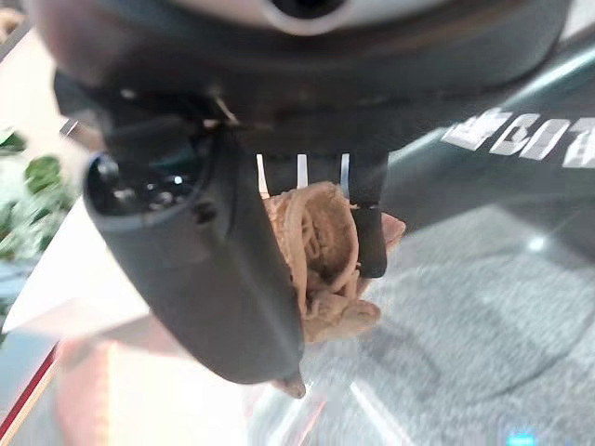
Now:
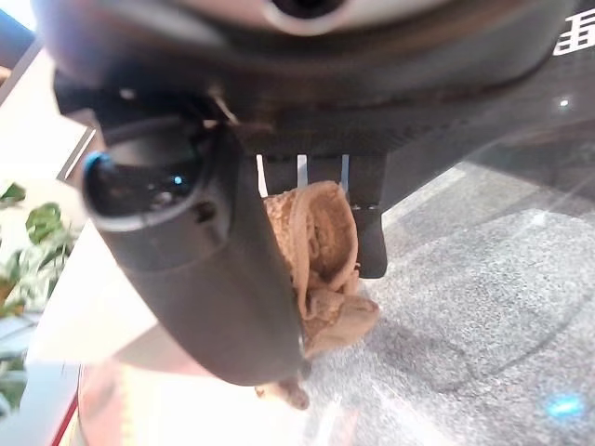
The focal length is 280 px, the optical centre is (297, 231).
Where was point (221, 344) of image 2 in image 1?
on the gripper
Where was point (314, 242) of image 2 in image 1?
moved
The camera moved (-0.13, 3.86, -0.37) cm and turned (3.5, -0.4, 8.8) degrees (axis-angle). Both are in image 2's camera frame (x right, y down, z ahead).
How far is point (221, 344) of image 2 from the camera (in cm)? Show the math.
In image 1: it moves with the camera, so can't triangulate
Depth ≈ 7.6 cm
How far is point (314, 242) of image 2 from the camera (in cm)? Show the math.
In image 1: it moved, so can't triangulate
Depth ≈ 9.8 cm
